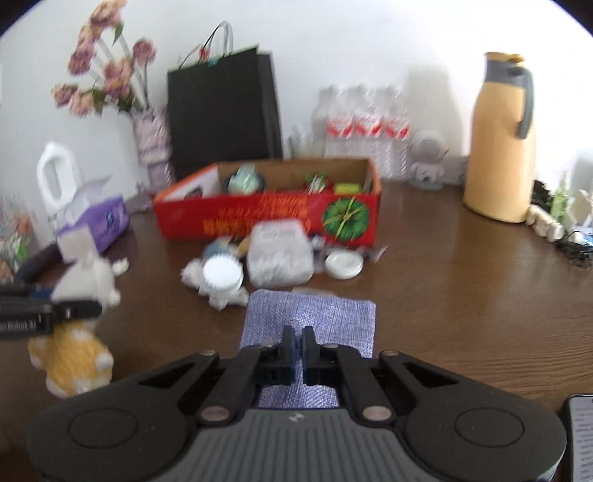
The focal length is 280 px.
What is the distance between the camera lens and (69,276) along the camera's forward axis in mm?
182

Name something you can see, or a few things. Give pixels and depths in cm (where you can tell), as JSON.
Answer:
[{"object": "phone", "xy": [582, 438]}, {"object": "purple cloth", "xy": [311, 312]}, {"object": "plush toy", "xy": [85, 278], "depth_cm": 18.4}]

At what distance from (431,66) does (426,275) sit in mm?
525

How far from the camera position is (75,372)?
0.141 metres

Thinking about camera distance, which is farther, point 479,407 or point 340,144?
point 340,144

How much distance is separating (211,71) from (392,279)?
574 mm

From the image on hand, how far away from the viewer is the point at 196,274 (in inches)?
10.16

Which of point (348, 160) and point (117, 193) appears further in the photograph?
point (117, 193)

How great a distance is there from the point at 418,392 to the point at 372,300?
0.203 meters

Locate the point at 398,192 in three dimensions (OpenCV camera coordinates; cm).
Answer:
(20.7, -15.5, 52.7)

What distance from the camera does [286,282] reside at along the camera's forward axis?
28.7 centimetres

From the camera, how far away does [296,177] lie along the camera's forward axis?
21.23 inches

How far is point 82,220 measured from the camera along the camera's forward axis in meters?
0.368

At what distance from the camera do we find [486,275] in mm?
275

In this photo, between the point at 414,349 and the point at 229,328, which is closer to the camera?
the point at 414,349

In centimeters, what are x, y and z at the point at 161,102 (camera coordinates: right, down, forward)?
(-40.0, -48.3, 62.7)

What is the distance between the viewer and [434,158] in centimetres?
51.6

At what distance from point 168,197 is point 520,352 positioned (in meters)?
0.509
